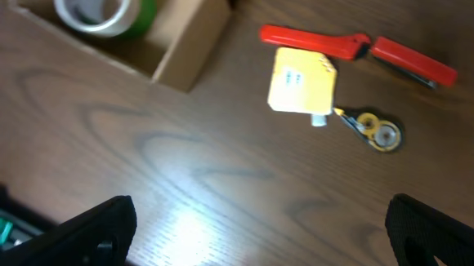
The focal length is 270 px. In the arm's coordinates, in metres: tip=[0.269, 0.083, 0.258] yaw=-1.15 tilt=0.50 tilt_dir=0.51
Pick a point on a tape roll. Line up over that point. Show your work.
Tape roll: pixel (104, 1)
Going straight down, the gripper lands at: (269, 157)
Gap right in the picture ≈ -0.243 m
Gap up in the picture ≈ 0.227 m
Picture right, in the arm's axes = (cos(yaw), sin(yaw)) = (cos(-1.15), sin(-1.15)) = (0.408, -0.913)
Picture up, in the arm's axes = (-sin(yaw), cos(yaw)) = (0.913, 0.408)
Move = gap right × picture right + gap up × picture up = -0.243 × (0.408, -0.913) + 0.227 × (0.913, 0.408) = (0.108, 0.314) m
Target = tip + move = (0.269, 0.083) + (0.108, 0.314) = (0.377, 0.397) m
Length of the move = √(0.108² + 0.314²) = 0.332 m
Lined up before the move (within 0.02 m)? 0.332 ≥ 0.02, so no
